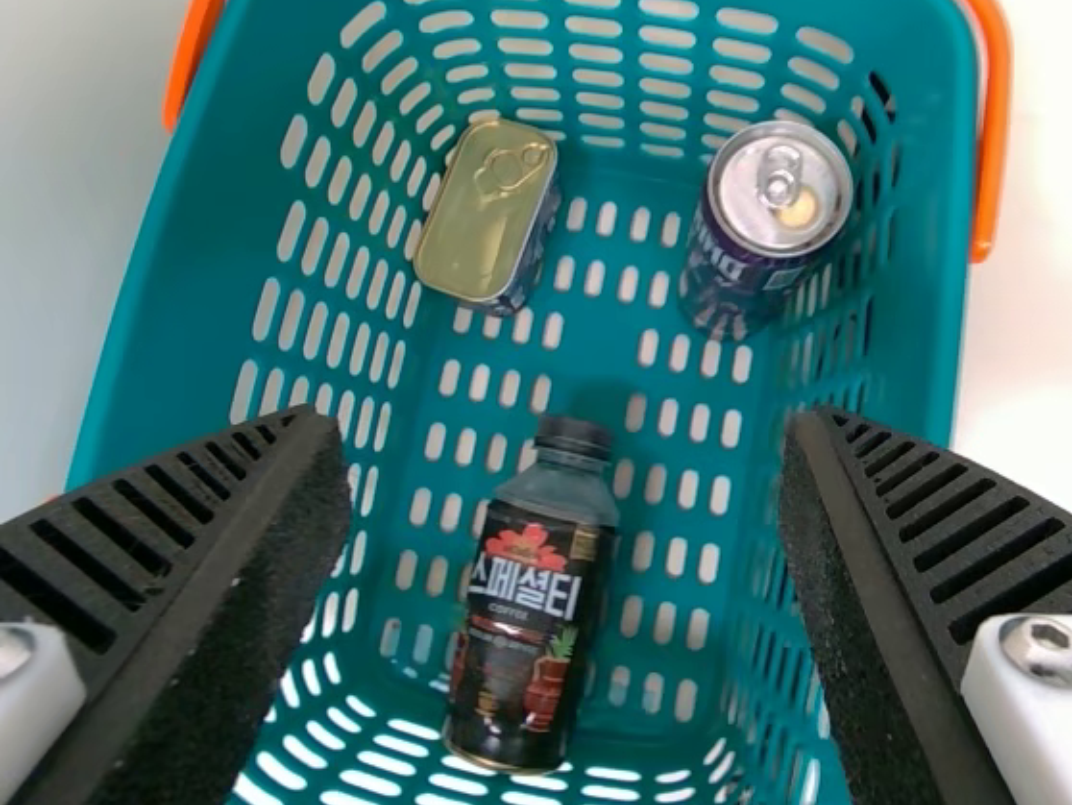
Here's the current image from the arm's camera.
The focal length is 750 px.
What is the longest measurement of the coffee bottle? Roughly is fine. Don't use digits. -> Sixteen centimetres.
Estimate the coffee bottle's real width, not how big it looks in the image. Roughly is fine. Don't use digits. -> Six centimetres.
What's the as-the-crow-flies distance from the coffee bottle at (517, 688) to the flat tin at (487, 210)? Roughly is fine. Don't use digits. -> Twenty-three centimetres.
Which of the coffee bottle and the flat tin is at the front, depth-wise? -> The coffee bottle.
